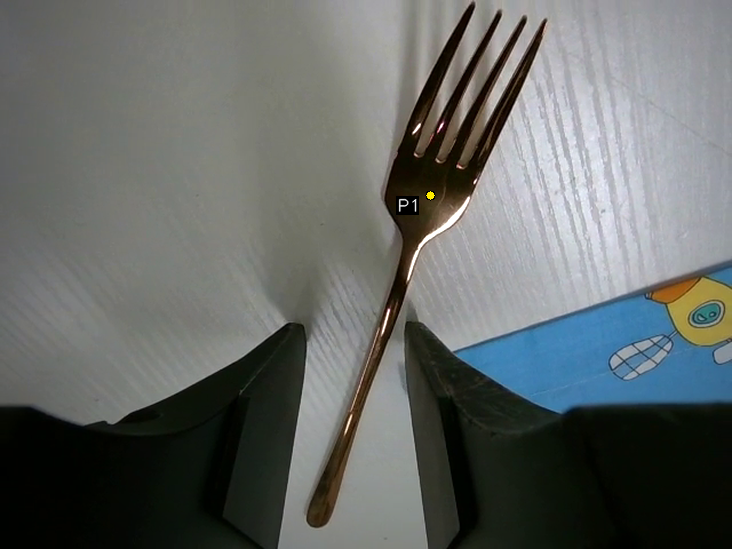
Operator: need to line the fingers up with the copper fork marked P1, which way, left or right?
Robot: Right
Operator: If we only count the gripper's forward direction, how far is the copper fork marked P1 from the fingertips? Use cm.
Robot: 1.6 centimeters
